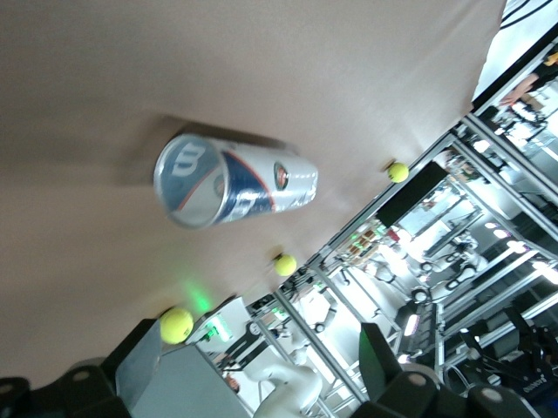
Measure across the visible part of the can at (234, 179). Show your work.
Actual size ≈ 7.4 cm
Opposite edges: (228, 221), (241, 143)
Size in pixels = √((241 − 228)² + (221 − 143)²) = 79 px
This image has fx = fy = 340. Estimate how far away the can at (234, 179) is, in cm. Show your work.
Distance from the camera = focal length × actual size ÷ size in pixels = 340 × 7.4 ÷ 79 = 31.8 cm
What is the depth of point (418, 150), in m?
1.299
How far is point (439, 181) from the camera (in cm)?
196.7
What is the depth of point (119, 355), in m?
0.120
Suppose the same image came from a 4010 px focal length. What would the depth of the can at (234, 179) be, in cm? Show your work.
Distance from the camera = focal length × actual size ÷ size in pixels = 4010 × 7.4 ÷ 79 = 375.6 cm
